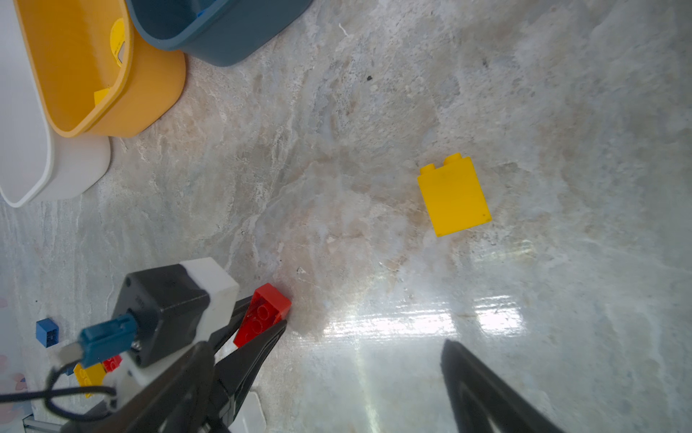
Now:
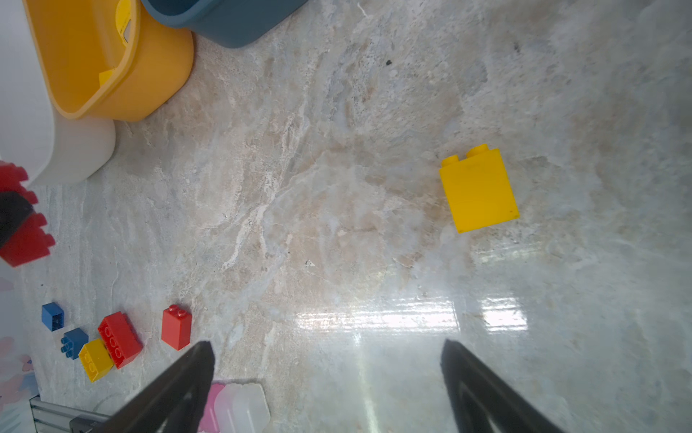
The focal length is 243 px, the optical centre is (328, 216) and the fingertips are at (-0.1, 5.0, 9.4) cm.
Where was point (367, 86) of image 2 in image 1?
[350, 100]
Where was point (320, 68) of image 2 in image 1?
[306, 84]
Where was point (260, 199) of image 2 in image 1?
[251, 209]
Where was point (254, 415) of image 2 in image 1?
[250, 424]
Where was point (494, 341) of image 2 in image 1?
[478, 339]
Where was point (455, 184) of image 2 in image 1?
[432, 190]
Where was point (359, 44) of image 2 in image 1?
[341, 61]
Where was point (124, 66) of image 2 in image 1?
[118, 85]
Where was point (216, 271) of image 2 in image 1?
[210, 281]
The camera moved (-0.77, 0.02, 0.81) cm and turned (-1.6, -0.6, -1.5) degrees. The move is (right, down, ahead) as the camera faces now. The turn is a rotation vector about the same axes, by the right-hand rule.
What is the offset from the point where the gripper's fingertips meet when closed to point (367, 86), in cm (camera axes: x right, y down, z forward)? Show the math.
Match in image 1: (350, 100)
Lens distortion: small
Without the rotation = (350, 100) rotated by (1.6, 0.6, 1.5) degrees = (356, 92)
Parallax in x = 356 − 367 = -11 px
Pixels from centre = 356 − 328 = 28 px
Depth = (focal length × move right − pixels from centre × move ahead) / parallax = (243 × (-0.77) − 28 × 0.81) / (-11) = (-187.11 − 22.68) / (-11) = -209.79 / (-11) = 19.1 cm
Right of the camera ≈ 3.1 cm
Down from the camera ≈ -9.6 cm
Offset = (right, down, depth) − fingertips = (3.1, -9.6, 19.1) − (-0.1, 5.0, 9.4) = (3.2, -14.6, 9.7) cm
Between the fingers? no
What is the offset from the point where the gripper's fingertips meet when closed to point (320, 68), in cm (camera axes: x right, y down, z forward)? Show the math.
Match in image 1: (306, 84)
Lens distortion: small
Without the rotation = (306, 84) rotated by (1.6, 0.6, 1.5) degrees = (312, 75)
Parallax in x = 312 − 320 = -8 px, too small to triangulate
Estimated depth ≈ 20.2 cm
Right of the camera ≈ -0.6 cm
Down from the camera ≈ -11.5 cm
Offset = (right, down, depth) − fingertips = (-0.6, -11.5, 20.2) − (-0.1, 5.0, 9.4) = (-0.5, -16.5, 10.8) cm
Between the fingers? no
